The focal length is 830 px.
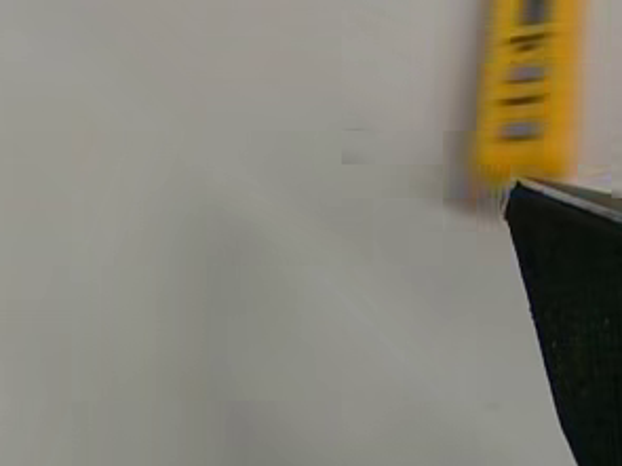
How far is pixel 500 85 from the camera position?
18.5 centimetres

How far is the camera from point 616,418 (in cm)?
8.1

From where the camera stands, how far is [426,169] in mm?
181

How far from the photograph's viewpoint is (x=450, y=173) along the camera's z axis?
0.586ft

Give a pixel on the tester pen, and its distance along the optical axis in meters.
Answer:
(530, 11), 0.193 meters

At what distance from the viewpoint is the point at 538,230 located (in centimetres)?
9.8

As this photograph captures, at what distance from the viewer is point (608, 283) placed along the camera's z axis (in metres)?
0.082

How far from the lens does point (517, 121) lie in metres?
0.178

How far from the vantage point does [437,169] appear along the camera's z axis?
18.0 cm
